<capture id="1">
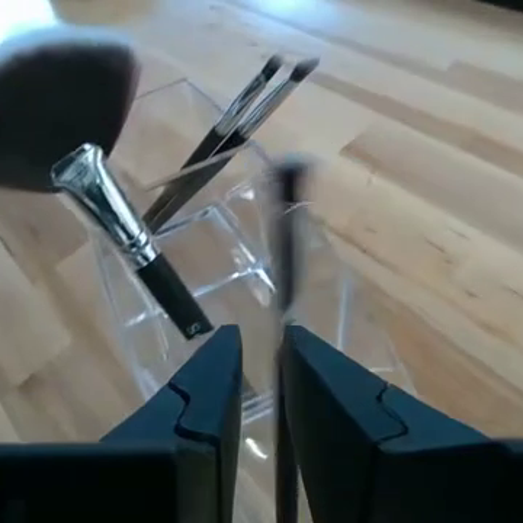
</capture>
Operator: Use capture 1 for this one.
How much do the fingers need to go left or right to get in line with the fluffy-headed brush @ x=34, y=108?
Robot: 70 millimeters to the left
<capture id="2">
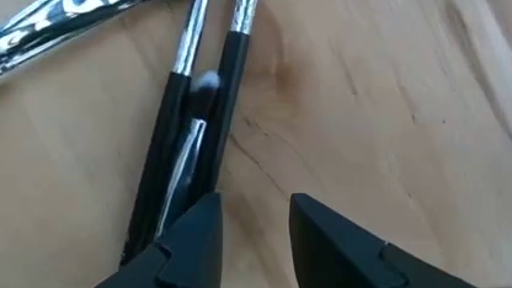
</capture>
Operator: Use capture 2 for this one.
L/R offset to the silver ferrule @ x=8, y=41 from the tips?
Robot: 67 millimeters to the left
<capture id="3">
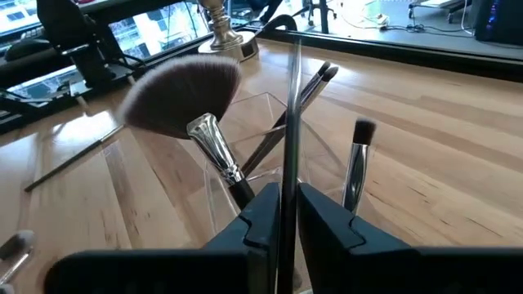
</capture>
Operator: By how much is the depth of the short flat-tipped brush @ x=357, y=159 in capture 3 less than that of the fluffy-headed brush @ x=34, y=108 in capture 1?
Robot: 39 millimeters
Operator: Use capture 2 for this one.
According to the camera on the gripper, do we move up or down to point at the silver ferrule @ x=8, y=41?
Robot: Up
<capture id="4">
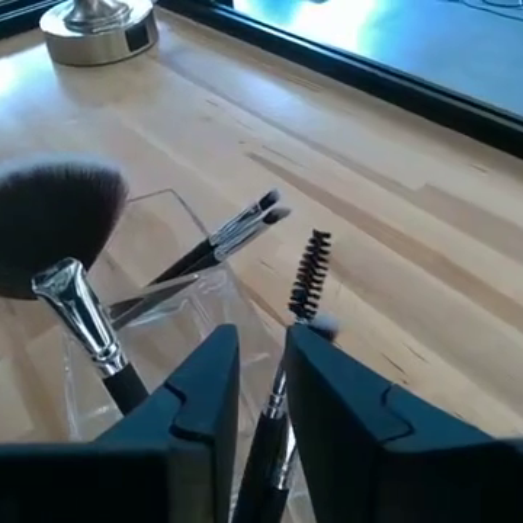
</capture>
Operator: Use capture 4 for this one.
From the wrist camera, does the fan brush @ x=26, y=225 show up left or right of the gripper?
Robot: Left
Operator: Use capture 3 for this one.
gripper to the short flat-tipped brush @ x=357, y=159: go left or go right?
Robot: Right
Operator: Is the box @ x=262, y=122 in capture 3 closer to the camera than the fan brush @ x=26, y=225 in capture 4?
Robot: Nope
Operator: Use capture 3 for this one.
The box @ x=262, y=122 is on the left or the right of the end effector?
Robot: Left
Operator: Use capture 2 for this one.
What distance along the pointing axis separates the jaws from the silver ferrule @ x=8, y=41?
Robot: 9 millimeters
